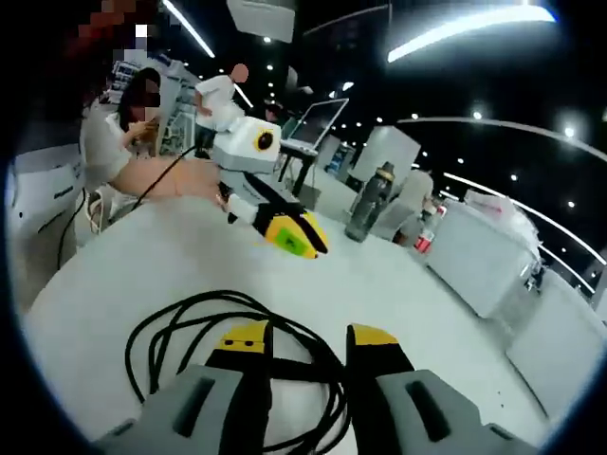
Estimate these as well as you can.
The estimated depth of the point at 378,146 from the camera is 174.5 inches.
From the look of it, the point at 298,132 is 34.4 inches from the camera.
The distance from the camera to the point at 275,62 comes out to 125.5 inches.
Of the point at 158,166 and the point at 291,390, the one nearer the lens is the point at 291,390.
